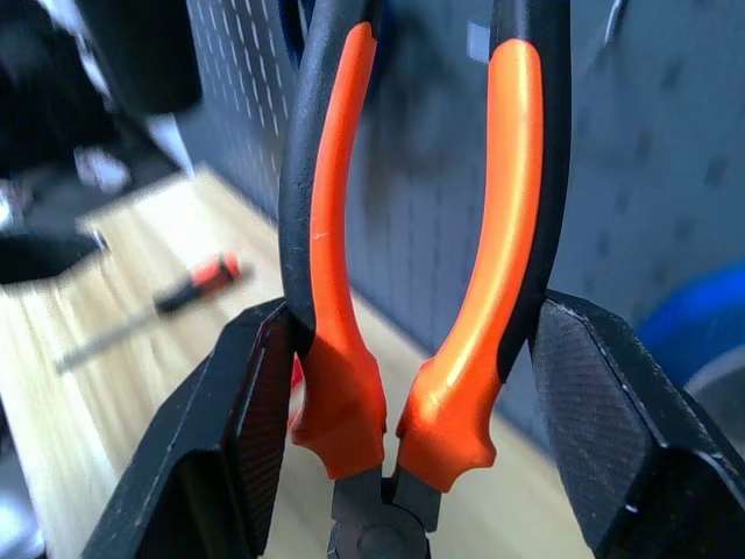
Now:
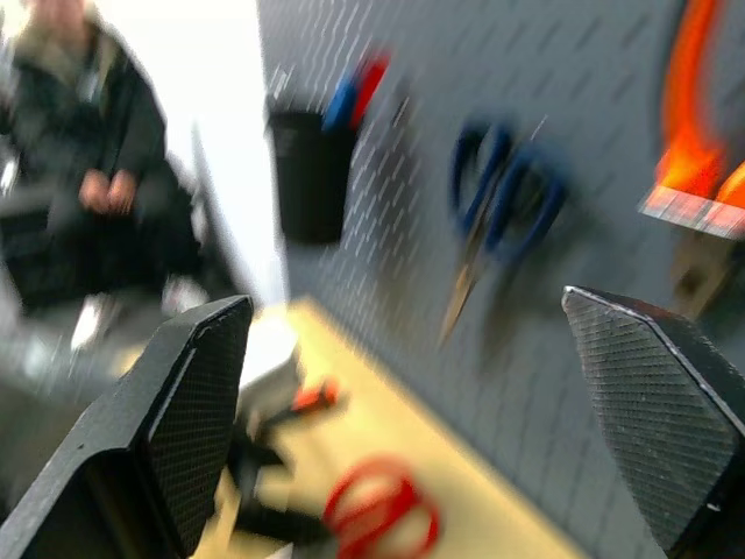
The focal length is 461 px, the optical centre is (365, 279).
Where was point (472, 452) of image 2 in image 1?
[369, 307]
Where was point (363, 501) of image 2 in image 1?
hidden
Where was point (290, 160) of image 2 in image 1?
[99, 7]
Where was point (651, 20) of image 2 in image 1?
out of view
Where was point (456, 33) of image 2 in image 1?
out of view
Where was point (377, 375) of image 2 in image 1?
hidden
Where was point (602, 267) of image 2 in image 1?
[454, 121]
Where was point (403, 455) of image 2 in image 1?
hidden
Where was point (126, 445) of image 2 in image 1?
on the gripper
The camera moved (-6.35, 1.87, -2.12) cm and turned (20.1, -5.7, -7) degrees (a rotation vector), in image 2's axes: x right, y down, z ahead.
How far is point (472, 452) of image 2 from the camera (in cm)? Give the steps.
In image 1: (369, 307)
Lens distortion: small
With the camera's turn undone = (369, 307) rotated by (-20.1, 5.7, 7) degrees = (403, 484)
Disparity in x = 403 − 472 = -69 px
Pixels from centre = 403 − 365 = 38 px
Depth = (focal length × move right − pixels from centre × move ahead) / disparity = (461 × (-6.35) − 38 × (-2.12)) / (-69) = (-2927.35 − (-80.56)) / (-69) = -2846.79 / (-69) = 41.3 cm
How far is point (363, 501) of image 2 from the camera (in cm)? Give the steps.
In image 1: hidden, so can't triangulate
Estimated depth ≈ 38.5 cm
